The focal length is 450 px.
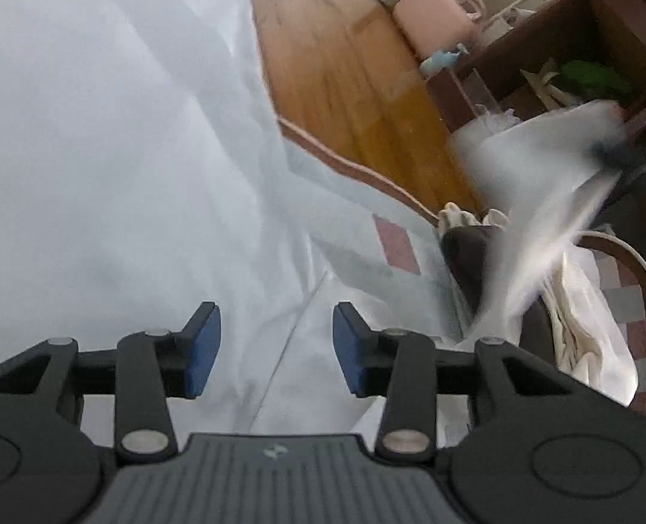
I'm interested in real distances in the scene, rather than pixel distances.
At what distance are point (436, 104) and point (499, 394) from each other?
44.47 inches

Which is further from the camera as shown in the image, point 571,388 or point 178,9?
point 178,9

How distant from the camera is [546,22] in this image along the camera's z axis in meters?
0.962

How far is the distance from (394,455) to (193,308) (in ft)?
0.480

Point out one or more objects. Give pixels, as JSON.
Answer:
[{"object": "floor", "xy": [345, 69]}]

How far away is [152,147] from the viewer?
0.699ft

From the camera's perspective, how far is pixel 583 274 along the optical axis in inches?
18.76

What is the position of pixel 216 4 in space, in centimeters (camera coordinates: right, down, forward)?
(-9.4, -23.8, 35.1)

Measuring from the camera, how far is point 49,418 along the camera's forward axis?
0.207 feet

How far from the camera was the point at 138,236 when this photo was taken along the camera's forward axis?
183mm

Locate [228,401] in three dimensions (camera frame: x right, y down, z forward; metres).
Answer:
(-0.041, 0.063, 0.187)

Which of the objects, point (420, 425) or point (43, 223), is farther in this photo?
point (43, 223)

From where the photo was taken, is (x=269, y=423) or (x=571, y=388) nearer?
(x=571, y=388)

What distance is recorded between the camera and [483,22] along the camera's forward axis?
3.853ft

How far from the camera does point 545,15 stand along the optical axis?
3.090 feet

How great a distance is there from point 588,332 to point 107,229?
44.5 centimetres

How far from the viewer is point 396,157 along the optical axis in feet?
1.921

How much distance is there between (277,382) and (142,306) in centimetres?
8.1
